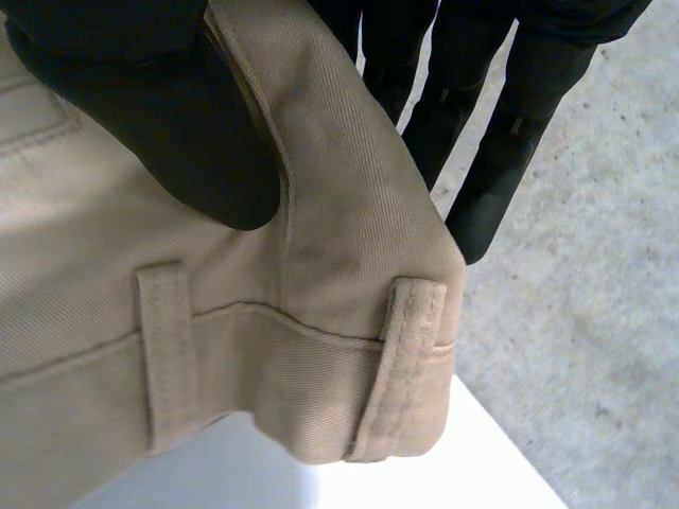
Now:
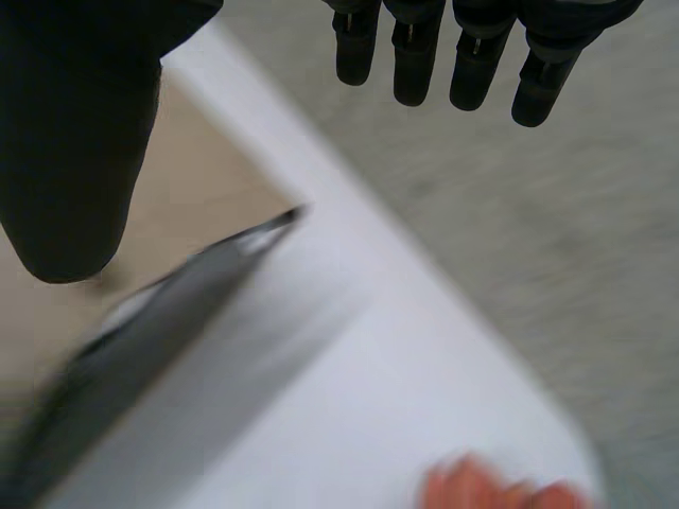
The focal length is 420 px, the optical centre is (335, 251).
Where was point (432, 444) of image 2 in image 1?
out of view
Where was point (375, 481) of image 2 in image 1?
out of view
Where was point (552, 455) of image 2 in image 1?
out of view
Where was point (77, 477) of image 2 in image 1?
out of view
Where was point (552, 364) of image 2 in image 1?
out of view
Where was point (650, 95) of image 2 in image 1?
out of view
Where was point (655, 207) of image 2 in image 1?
out of view
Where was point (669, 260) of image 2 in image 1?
out of view
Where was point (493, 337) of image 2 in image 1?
[548, 484]
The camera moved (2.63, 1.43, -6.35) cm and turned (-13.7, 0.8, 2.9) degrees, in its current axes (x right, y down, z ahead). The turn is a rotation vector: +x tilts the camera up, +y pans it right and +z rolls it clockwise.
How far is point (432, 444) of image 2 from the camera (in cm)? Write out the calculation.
Match in image 1: out of view, so can't triangulate
Depth by eye: about 36.5 cm
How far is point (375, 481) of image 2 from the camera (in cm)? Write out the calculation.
Match in image 1: out of view, so can't triangulate
Depth by eye: about 29.7 cm
